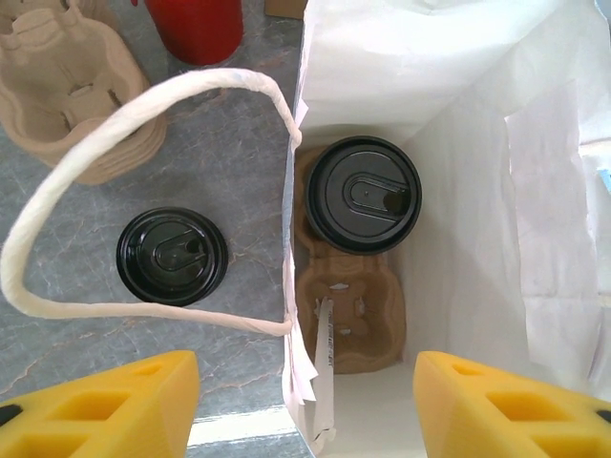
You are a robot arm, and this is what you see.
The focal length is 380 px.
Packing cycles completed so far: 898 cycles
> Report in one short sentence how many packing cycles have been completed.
So far, 898 packing cycles have been completed.
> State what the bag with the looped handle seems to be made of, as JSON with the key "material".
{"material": "paper"}
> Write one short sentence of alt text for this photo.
A robot gripper hovers above an open bag holding a black-lidded cup in a carrier, with another black lid on the table beside it.
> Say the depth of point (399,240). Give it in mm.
279
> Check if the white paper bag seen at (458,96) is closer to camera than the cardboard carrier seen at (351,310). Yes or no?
yes
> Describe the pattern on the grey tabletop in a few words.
Marble-like, with thin pale veins
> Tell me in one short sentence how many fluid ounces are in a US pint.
There are 16 US fluid ounces in a US pint.
